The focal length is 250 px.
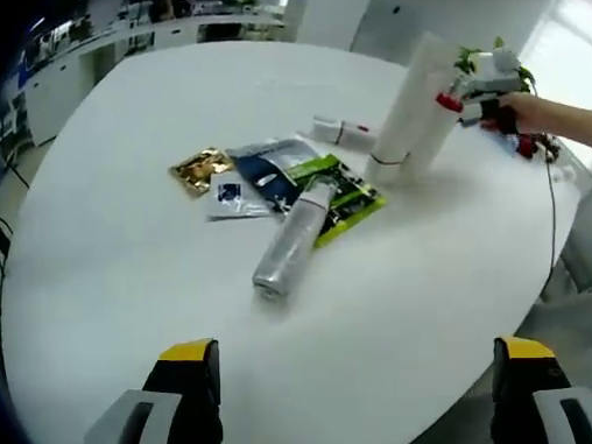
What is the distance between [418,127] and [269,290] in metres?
0.22

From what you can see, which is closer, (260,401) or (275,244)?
(260,401)

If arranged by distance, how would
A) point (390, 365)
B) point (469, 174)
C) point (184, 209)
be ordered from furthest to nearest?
point (469, 174) > point (184, 209) > point (390, 365)

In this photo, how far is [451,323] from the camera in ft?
0.58

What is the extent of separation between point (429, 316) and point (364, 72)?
0.79 meters

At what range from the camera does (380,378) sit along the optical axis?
144mm

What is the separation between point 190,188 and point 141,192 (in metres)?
0.06

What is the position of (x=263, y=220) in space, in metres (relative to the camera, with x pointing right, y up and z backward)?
(-0.029, 0.001, -0.225)

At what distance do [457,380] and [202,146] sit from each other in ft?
1.20

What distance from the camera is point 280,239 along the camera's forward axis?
178 millimetres

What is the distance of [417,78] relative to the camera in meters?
0.18

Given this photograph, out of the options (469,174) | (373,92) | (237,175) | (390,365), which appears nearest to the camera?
(390,365)

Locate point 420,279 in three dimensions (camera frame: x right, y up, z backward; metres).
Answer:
(0.115, -0.054, -0.206)

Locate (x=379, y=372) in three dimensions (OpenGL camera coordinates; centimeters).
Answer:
(5.5, -10.9, -14.7)

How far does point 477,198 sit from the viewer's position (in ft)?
1.05

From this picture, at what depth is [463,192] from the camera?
32.1 cm

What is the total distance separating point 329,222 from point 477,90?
319mm

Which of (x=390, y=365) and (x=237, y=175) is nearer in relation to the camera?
(x=390, y=365)

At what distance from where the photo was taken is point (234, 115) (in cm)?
34.5

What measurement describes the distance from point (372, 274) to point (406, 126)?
157 mm

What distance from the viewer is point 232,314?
165 millimetres

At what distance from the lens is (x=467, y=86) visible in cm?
20.0

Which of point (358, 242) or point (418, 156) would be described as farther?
point (418, 156)
